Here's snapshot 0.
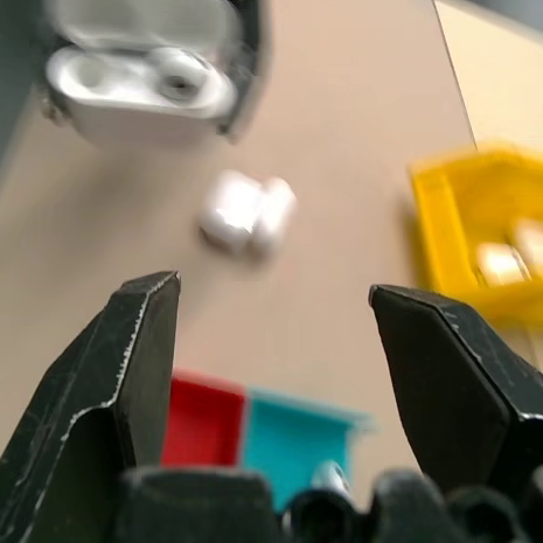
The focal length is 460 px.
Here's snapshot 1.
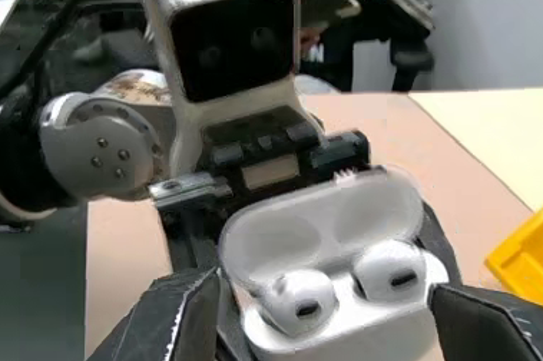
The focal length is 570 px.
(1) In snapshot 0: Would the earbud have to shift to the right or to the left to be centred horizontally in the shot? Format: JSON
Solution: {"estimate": "right"}
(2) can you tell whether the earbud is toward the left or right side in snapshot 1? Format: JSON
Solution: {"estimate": "right"}
